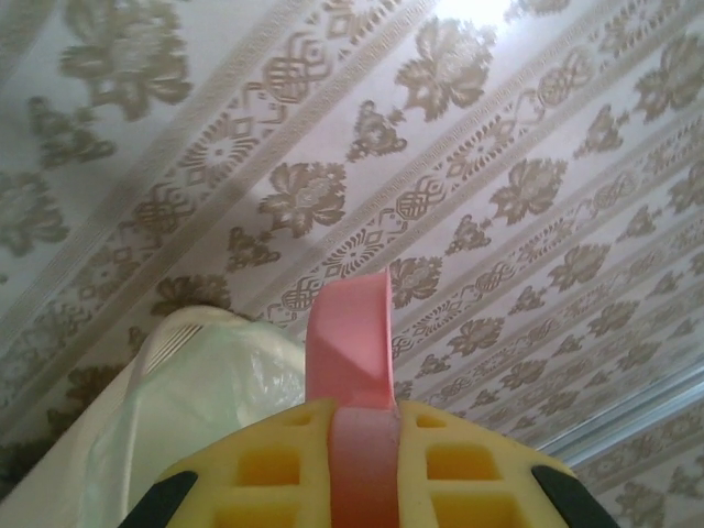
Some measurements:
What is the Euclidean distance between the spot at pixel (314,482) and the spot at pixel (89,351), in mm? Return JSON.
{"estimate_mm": 384}

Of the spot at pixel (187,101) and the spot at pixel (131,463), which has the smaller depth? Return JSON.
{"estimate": "spot at pixel (131,463)"}

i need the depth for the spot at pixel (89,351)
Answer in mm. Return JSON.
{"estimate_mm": 371}

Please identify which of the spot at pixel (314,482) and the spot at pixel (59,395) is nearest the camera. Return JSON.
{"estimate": "spot at pixel (314,482)"}

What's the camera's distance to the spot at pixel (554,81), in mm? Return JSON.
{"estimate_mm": 311}

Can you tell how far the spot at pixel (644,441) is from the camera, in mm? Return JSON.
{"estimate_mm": 709}

